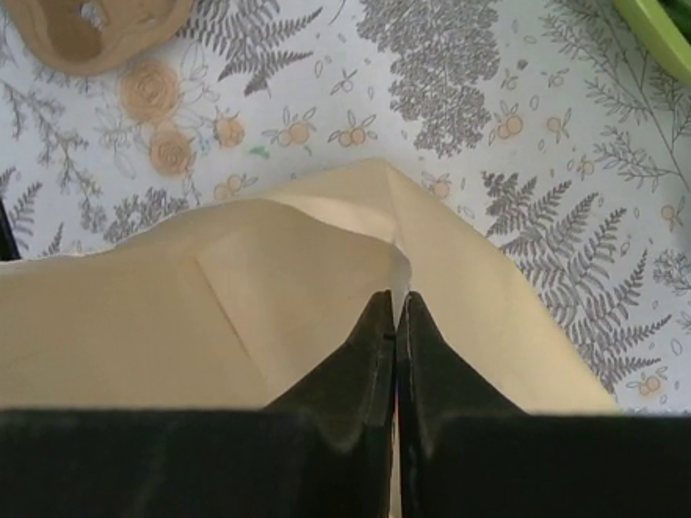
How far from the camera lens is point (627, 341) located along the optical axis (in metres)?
0.369

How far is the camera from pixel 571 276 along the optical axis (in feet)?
1.212

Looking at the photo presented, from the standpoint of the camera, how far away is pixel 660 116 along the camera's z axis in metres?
0.353

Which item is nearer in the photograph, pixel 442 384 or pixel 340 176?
pixel 442 384

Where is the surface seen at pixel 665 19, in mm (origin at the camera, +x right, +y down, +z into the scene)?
(152, -114, 273)

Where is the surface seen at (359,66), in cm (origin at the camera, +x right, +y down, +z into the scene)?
(0.9, -11.9, 37.4)

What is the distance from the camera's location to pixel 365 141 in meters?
0.378

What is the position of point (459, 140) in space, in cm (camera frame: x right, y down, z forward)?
(7.0, -7.3, 37.1)

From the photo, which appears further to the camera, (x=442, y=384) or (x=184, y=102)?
(x=184, y=102)

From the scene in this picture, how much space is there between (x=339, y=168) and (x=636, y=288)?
0.197 m

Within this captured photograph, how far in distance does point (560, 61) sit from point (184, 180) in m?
0.244

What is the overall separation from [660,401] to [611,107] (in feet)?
0.606

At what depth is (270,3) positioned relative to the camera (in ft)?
1.240

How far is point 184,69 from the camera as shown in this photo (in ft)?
1.276

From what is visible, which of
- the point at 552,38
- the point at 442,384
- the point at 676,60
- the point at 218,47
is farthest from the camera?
the point at 218,47

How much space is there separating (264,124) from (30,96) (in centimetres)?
15.1

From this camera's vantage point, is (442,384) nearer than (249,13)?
Yes

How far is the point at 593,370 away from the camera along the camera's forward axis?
37.3cm

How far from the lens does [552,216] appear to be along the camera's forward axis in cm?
36.8

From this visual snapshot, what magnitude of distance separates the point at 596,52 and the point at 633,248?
12.2cm

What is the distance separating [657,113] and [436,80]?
0.447ft

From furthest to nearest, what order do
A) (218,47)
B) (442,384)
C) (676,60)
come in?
(218,47), (676,60), (442,384)

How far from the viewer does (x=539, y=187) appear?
0.367m
